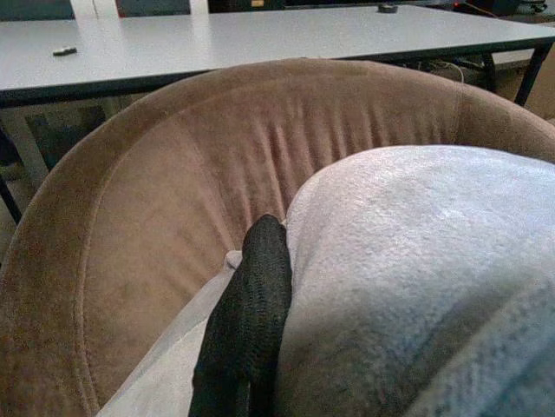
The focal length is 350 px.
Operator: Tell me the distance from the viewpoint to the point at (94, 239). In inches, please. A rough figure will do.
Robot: Around 14 in.
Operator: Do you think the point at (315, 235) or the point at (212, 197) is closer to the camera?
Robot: The nearer one is the point at (315, 235).
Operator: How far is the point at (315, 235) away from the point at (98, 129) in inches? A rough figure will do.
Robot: Straight line: 19 in.
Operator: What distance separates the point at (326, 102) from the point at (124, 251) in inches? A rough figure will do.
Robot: Best guess: 15 in.
